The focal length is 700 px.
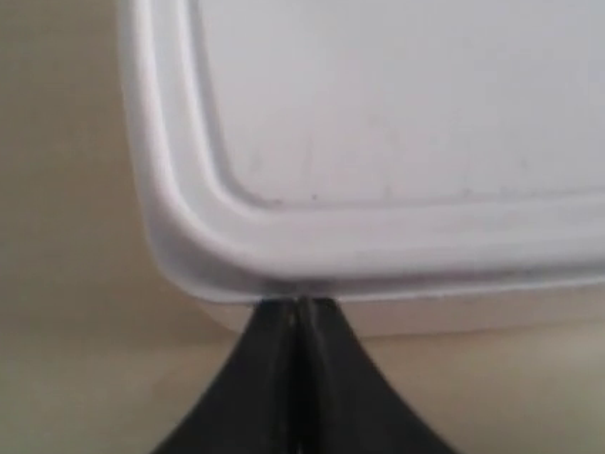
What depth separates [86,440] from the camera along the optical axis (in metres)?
0.169

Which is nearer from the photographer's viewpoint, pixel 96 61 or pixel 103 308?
pixel 103 308

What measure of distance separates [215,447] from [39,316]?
4.64 inches

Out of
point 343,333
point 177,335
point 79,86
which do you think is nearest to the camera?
point 343,333

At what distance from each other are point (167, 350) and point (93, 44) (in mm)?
99

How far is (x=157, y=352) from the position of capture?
0.178 m

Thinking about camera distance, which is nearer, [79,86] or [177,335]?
[177,335]

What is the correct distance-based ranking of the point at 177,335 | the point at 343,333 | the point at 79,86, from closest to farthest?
the point at 343,333 < the point at 177,335 < the point at 79,86

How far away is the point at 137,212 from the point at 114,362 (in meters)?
0.040

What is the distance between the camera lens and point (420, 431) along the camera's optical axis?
0.079 metres

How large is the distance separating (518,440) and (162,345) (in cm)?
9.1

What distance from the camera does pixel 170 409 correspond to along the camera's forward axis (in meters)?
0.174

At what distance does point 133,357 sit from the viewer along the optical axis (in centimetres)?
17.7

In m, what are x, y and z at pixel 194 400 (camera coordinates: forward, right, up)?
(0.175, -0.026, -0.042)

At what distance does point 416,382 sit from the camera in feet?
0.600

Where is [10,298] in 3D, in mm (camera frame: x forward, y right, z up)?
(180, -74, -18)

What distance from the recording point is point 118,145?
0.200 m

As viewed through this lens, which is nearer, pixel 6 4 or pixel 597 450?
pixel 597 450

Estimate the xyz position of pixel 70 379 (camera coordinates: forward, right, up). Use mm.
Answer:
(174, -56, -37)

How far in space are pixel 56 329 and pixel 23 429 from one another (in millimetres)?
24

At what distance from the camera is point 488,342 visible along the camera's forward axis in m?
0.190

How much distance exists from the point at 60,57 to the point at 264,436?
0.549 feet

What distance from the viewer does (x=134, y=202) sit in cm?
19.4
